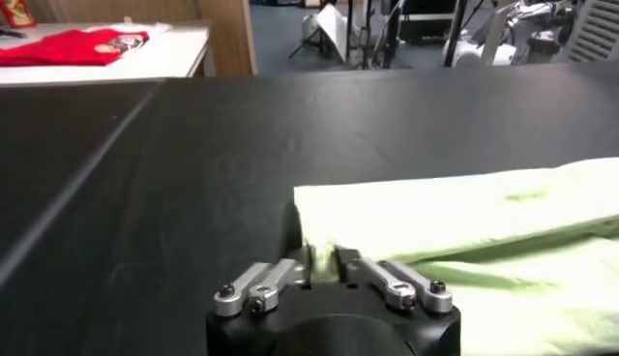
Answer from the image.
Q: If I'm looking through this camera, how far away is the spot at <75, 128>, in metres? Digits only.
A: 0.461
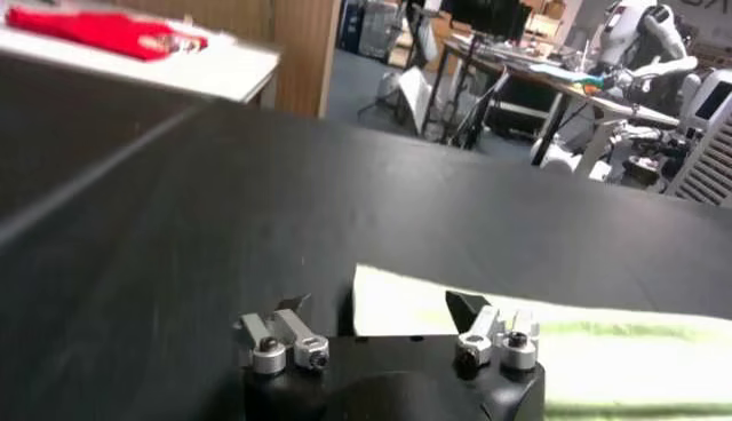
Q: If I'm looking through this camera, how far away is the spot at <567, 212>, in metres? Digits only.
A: 0.494
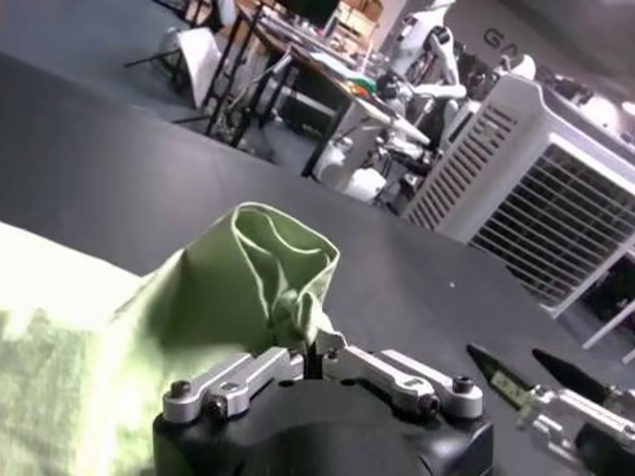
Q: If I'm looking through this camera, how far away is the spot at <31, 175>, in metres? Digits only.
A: 0.345
